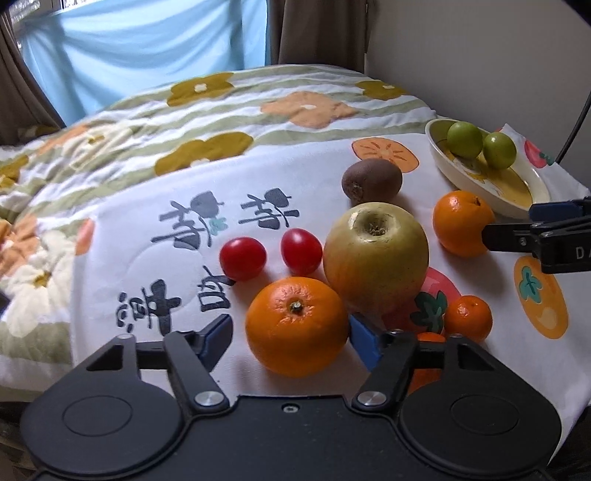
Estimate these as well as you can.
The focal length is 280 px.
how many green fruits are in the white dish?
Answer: two
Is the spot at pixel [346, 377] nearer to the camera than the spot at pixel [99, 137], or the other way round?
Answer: the spot at pixel [346, 377]
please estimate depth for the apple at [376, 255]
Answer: 5.9 inches
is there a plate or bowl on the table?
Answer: yes, at the upper right
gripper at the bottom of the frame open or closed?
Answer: open
